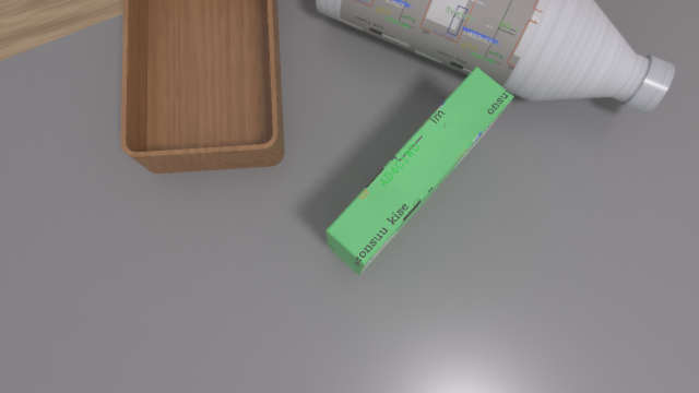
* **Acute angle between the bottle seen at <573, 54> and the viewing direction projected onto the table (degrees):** 70
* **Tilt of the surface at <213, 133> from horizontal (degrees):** 0
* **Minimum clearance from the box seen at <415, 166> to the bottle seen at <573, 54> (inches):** 0.6
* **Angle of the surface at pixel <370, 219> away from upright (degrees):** 90
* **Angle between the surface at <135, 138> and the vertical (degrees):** 0
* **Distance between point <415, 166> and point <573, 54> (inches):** 4.2
